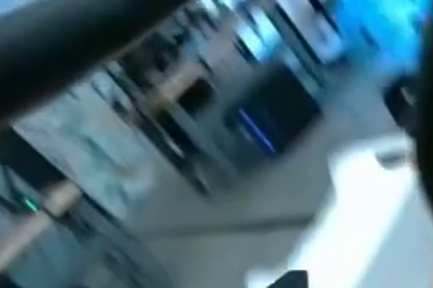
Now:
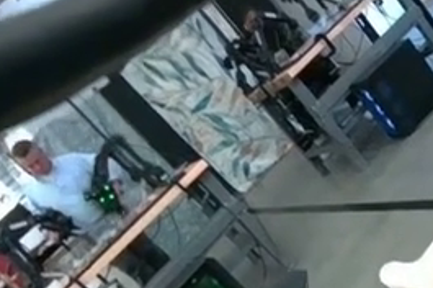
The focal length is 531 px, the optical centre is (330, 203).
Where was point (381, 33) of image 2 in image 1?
[258, 57]
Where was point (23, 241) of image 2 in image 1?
out of view
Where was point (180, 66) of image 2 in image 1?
hidden
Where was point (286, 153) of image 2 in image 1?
[164, 175]
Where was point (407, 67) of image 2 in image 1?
[284, 91]
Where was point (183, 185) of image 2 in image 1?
[53, 213]
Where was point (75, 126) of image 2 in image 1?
out of view
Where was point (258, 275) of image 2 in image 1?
out of view
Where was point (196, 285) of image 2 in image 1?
out of view
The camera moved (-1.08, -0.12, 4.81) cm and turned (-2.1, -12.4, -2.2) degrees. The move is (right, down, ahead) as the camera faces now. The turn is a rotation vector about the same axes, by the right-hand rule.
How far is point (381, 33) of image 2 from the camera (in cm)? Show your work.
In image 1: (258, 57)
Lens distortion: small
Without the rotation = (258, 57) rotated by (2.1, 12.4, 2.2) degrees = (379, 36)
Shift in y = 36 - 33 = 3 px, too small to triangulate
Depth ≈ 368.3 cm
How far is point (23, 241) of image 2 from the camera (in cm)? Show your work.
In image 1: out of view, so can't triangulate
Depth ≈ 298.2 cm
